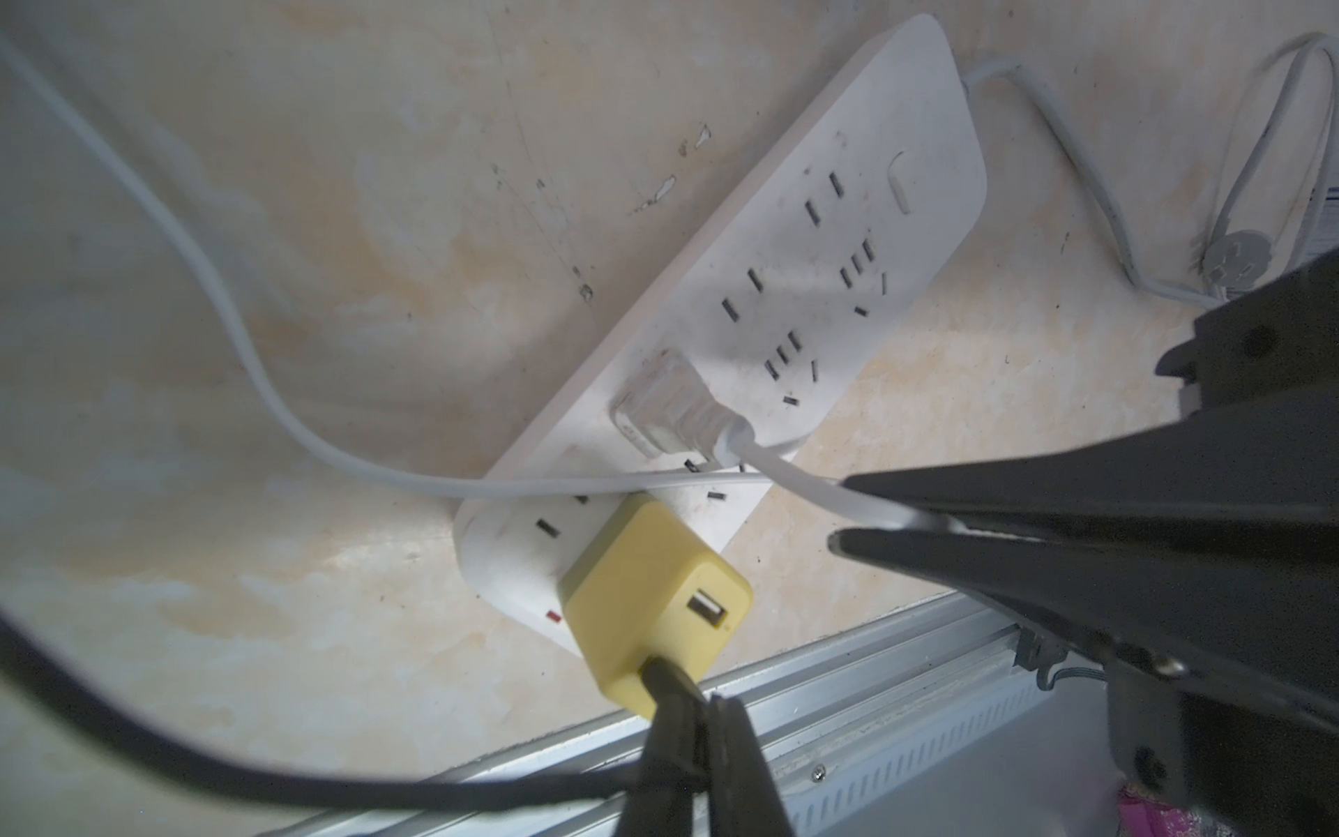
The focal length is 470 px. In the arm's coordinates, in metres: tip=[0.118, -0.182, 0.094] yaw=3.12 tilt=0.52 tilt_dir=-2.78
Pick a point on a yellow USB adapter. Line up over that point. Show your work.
Yellow USB adapter: at (653, 594)
Spot straight below the gripper: (620, 605)
Error right in the image ≈ 0.008 m
Error up in the image ≈ 0.003 m
Image right, in the arm's axes = (cos(yaw), sin(yaw)) = (cos(3.12), sin(3.12)) = (-1.000, 0.022)
Image up, in the arm's axes = (-sin(yaw), cos(yaw)) = (-0.022, -1.000)
Move = error right × image right + error up × image up = 0.008 × (-1.000, 0.022) + 0.003 × (-0.022, -1.000) = (-0.008, -0.003) m
Goal = tip + move = (0.118, -0.182) + (-0.008, -0.003) = (0.110, -0.185) m
Distance to move = √((-0.008)² + (-0.003)²) = 0.009 m
Lined up before moving (within 0.02 m)? 0.009 < 0.02, so yes
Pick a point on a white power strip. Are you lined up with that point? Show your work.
White power strip: at (834, 238)
Spot straight below the gripper: (620, 605)
Error right in the image ≈ 0.092 m
Error up in the image ≈ 0.089 m
Image right, in the arm's axes = (cos(yaw), sin(yaw)) = (cos(3.12), sin(3.12)) = (-1.000, 0.022)
Image up, in the arm's axes = (-sin(yaw), cos(yaw)) = (-0.022, -1.000)
Move = error right × image right + error up × image up = 0.092 × (-1.000, 0.022) + 0.089 × (-0.022, -1.000) = (-0.094, -0.087) m
Goal = tip + move = (0.118, -0.182) + (-0.094, -0.087) = (0.024, -0.269) m
Distance to move = √((-0.094)² + (-0.087)²) = 0.128 m
Lined up (within 0.02 m)? 0.128 ≥ 0.02, so no
